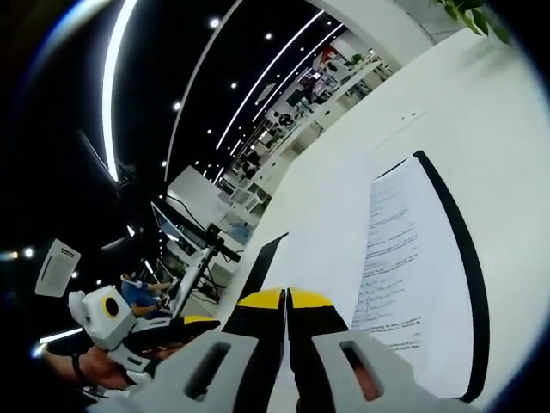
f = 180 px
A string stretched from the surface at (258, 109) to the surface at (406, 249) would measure 254.0 inches.
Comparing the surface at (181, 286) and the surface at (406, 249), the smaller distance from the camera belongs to the surface at (406, 249).
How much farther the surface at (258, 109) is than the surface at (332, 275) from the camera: 207.6 inches.
